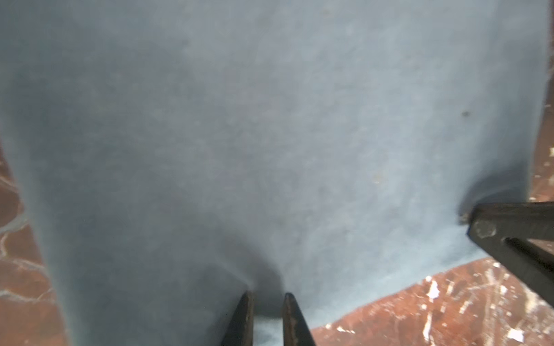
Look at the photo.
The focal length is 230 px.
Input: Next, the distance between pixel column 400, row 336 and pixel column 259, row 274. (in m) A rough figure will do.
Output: 0.13 meters
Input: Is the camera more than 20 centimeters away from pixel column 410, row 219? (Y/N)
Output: N
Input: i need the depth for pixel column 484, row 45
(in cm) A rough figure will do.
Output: Looks like 11 centimeters.
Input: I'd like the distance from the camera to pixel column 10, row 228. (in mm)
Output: Maybe 78 millimeters.
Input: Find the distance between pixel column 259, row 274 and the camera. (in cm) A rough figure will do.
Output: I'd say 10 centimeters.
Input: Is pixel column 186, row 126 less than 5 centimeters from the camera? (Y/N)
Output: N
